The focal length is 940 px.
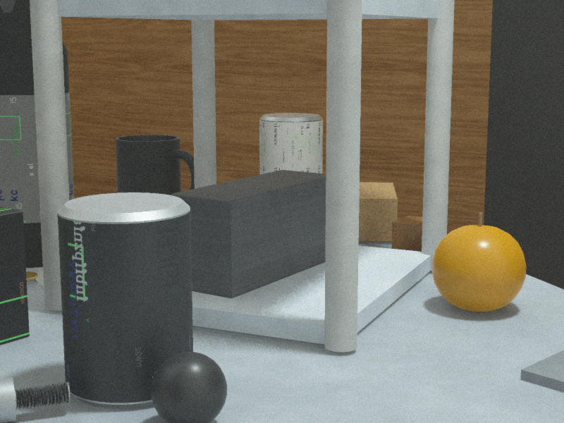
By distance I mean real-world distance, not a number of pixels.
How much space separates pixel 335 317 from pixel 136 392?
14.5cm

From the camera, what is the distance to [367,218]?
3.000 ft

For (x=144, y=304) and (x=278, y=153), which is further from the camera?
(x=278, y=153)

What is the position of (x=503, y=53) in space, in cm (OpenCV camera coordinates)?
(29.0, -20.7, 122.9)

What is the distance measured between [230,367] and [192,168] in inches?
18.00

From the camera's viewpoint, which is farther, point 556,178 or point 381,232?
point 556,178

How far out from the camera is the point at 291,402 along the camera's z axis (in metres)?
0.526

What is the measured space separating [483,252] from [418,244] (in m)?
0.170

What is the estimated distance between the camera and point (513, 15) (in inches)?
47.27

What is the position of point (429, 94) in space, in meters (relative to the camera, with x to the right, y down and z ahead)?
(0.123, -0.098, 0.781)

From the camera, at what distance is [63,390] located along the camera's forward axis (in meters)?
0.506

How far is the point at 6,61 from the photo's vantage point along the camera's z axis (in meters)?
0.784

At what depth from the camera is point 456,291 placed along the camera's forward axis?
676mm

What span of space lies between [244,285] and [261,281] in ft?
0.071

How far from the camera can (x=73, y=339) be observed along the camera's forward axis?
0.517 meters

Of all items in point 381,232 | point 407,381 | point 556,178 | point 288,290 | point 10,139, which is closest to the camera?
point 407,381

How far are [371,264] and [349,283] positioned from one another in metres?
0.181

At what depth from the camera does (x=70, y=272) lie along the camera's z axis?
0.510m

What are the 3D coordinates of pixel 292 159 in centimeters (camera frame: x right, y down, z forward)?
(1.2, -5.9, 106.5)

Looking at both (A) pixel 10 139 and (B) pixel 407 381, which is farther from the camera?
(A) pixel 10 139

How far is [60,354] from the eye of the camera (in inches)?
23.83

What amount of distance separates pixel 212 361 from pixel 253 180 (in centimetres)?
28.2

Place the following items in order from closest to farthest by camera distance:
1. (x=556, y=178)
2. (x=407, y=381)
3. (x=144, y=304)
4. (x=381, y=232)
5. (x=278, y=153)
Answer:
1. (x=144, y=304)
2. (x=407, y=381)
3. (x=381, y=232)
4. (x=278, y=153)
5. (x=556, y=178)
